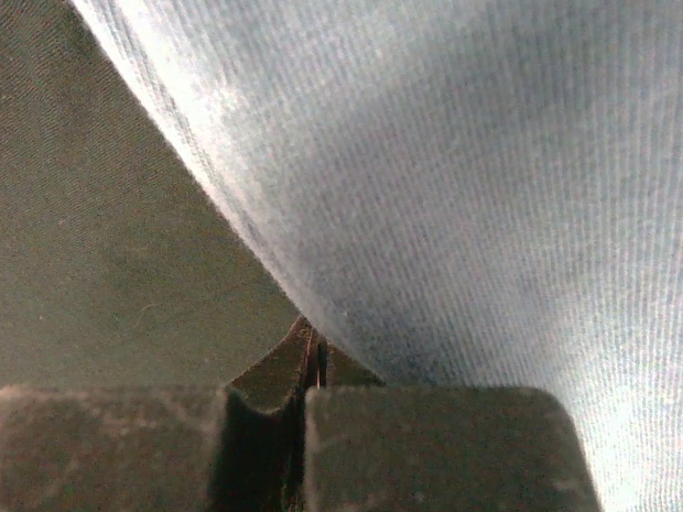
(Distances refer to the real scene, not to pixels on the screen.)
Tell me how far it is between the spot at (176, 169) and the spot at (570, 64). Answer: That's roughly 5 in.
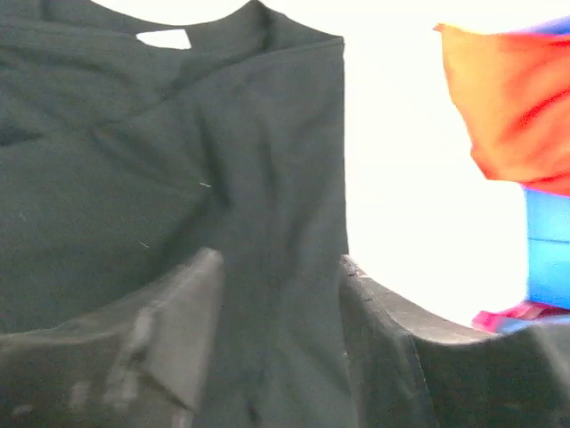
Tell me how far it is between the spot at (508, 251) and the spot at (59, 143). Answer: That's roughly 19 in.
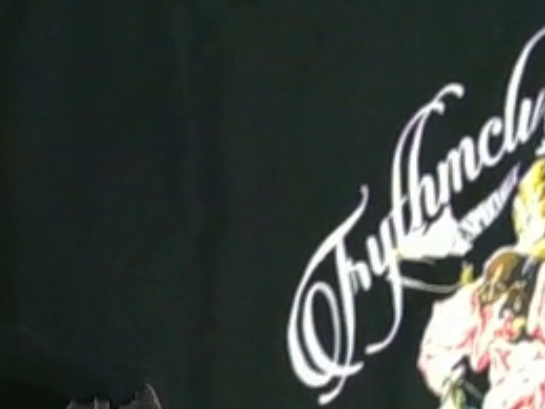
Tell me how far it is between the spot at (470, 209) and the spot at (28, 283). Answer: That's roughly 8 in.
